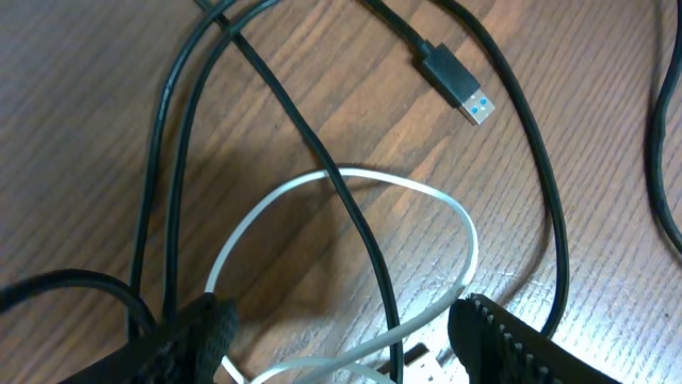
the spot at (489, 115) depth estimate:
16.5 centimetres
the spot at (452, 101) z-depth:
16.1 centimetres
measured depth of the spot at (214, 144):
15.5 centimetres
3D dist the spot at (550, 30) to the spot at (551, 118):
4.6 centimetres
